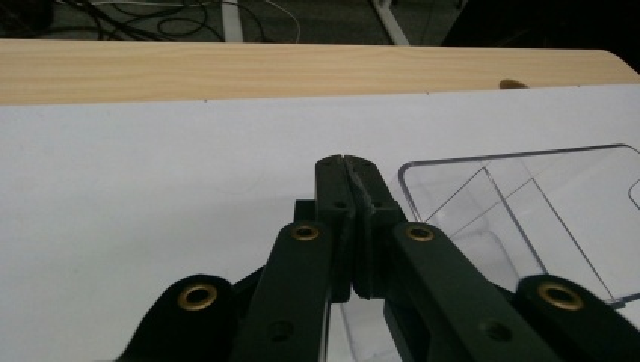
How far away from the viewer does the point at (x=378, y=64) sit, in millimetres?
350 millimetres

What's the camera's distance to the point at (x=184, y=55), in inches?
11.8 inches

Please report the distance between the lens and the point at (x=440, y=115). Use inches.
11.6 inches

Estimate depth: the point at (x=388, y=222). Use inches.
3.3 inches

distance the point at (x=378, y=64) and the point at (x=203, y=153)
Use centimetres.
21.8 centimetres

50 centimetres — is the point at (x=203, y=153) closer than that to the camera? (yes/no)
yes

